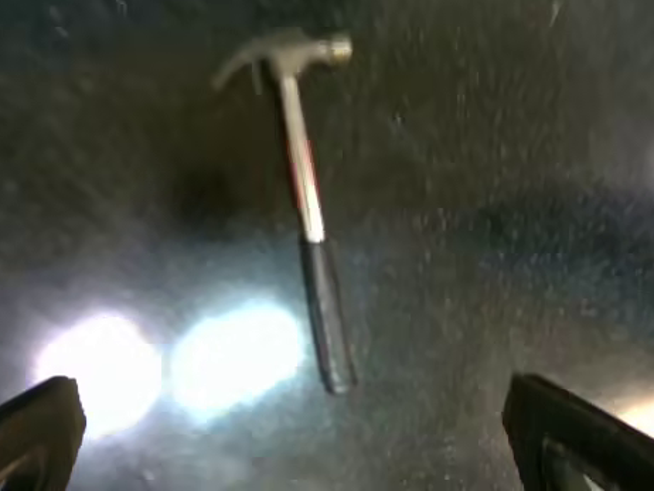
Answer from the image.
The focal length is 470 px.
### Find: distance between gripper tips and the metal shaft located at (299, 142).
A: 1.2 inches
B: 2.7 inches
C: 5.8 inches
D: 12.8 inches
C

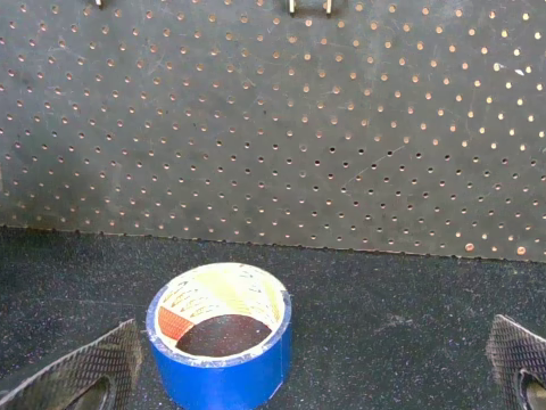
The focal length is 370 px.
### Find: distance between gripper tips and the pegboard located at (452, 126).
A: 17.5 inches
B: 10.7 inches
B

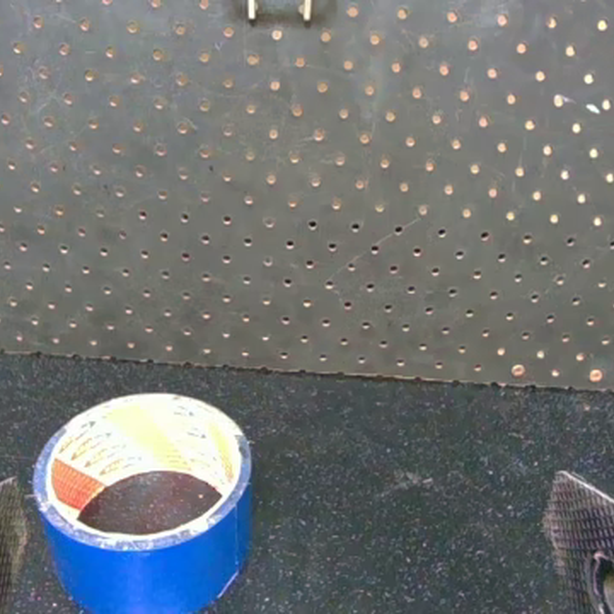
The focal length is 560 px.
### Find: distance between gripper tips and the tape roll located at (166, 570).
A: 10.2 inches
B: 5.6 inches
B

